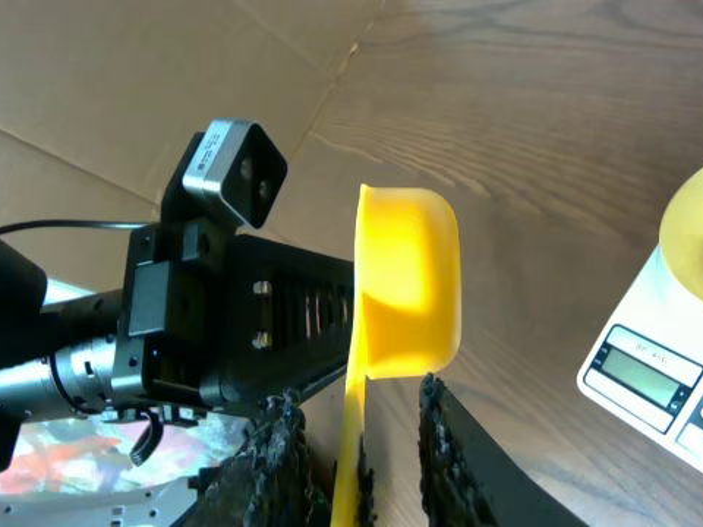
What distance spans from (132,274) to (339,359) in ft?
0.27

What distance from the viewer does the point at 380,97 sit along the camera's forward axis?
2.614 feet

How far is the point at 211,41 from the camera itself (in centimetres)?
80.8

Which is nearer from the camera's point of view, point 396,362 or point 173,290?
point 396,362

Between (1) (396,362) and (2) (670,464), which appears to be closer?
(1) (396,362)

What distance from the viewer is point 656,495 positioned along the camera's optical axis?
1.098 ft

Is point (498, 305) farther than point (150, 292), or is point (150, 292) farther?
point (498, 305)

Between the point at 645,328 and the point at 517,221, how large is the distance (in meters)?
0.18

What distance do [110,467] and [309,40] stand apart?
971mm

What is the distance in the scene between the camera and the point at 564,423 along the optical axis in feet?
1.30

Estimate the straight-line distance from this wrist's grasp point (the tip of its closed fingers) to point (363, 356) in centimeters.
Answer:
4.0

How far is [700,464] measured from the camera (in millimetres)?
313

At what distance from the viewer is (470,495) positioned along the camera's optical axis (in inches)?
2.47

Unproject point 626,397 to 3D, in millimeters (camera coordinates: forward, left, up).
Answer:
(357, -206, -101)

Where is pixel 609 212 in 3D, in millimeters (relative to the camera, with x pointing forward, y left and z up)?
(437, -237, 46)

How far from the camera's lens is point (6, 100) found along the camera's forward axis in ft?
2.29

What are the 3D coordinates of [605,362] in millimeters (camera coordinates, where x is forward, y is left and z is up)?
(375, -200, -78)

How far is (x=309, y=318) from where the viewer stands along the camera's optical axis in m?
0.19

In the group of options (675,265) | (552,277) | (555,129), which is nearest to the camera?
(675,265)

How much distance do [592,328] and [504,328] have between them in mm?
83

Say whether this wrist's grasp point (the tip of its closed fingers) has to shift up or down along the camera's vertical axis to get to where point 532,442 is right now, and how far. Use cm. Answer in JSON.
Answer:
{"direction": "down", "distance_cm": 12.0}

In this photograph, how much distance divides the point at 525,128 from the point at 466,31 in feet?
0.78

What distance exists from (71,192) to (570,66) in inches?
30.10

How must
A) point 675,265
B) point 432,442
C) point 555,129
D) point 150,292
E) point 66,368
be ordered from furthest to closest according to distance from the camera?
point 555,129, point 675,265, point 66,368, point 150,292, point 432,442

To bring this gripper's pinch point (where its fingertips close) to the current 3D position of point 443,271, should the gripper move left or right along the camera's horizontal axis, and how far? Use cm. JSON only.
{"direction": "right", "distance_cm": 2.9}

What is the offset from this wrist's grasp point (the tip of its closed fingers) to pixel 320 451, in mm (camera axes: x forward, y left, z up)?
(492, 38, -198)

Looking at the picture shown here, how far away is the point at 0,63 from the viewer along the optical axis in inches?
26.69
